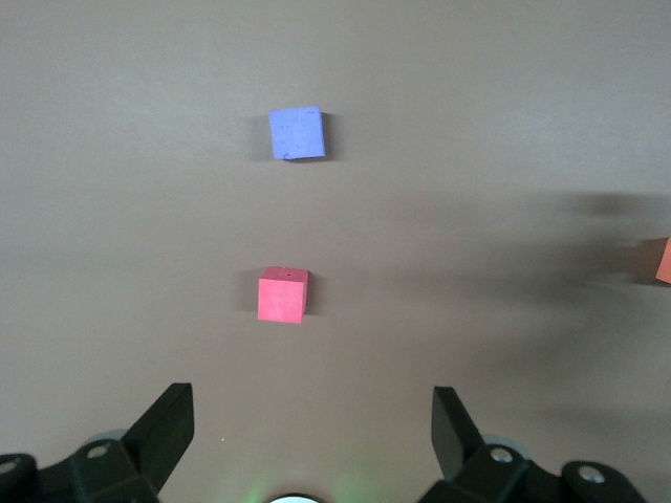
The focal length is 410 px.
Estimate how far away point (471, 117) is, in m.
0.54
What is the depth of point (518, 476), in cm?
9.7
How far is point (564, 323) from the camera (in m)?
0.61
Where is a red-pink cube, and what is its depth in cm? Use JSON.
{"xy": [283, 285], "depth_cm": 54.0}
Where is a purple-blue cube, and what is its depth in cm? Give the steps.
Pixel: (297, 131)
Edges: (294, 108), (300, 159)
Size in the image = √((300 - 294)² + (159 - 108)²) = 51 px
Real size ≈ 6.0 cm
Depth = focal length × real size / size in the image = 410 × 6.0 / 51 = 48.2 cm
